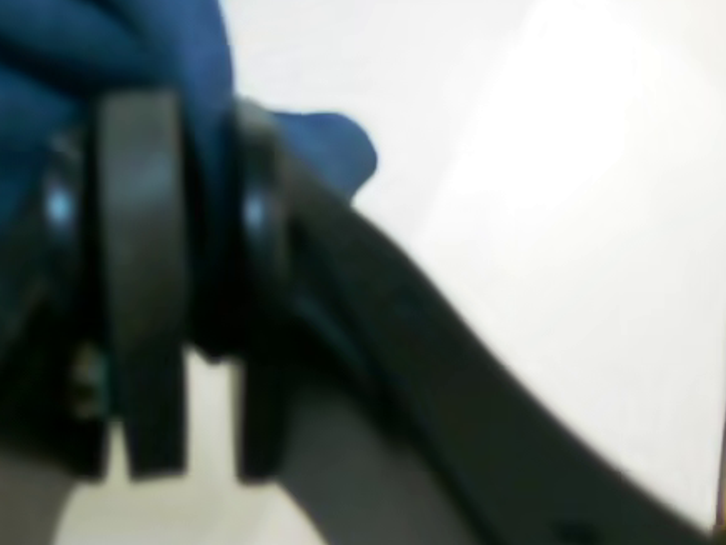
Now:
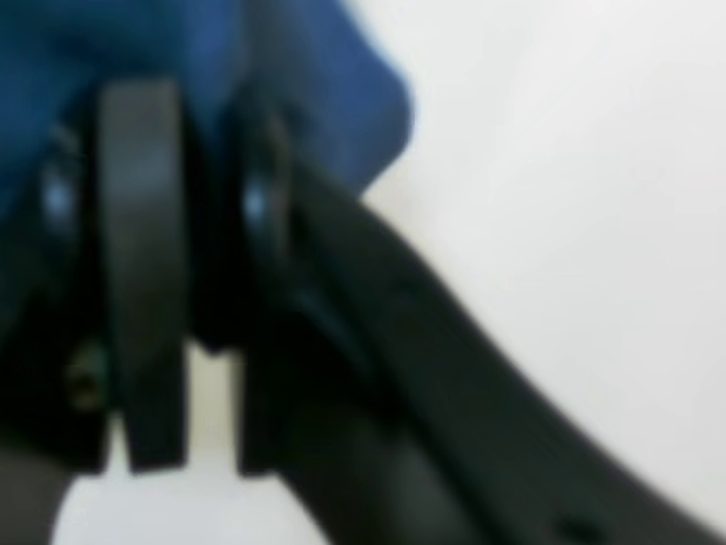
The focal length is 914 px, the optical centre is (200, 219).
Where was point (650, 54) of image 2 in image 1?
hidden
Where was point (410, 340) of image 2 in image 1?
on the gripper
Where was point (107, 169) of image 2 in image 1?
on the gripper
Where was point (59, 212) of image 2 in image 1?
on the gripper
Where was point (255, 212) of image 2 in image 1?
on the gripper
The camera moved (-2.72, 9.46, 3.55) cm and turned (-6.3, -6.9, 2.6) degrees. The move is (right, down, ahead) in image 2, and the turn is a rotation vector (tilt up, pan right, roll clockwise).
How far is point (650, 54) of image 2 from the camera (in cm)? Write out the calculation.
Match in image 1: hidden, so can't triangulate
Depth by eye ≈ 25.6 cm
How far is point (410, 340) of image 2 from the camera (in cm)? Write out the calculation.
Match in image 1: it moves with the camera, so can't triangulate
Depth by eye ≈ 7.6 cm
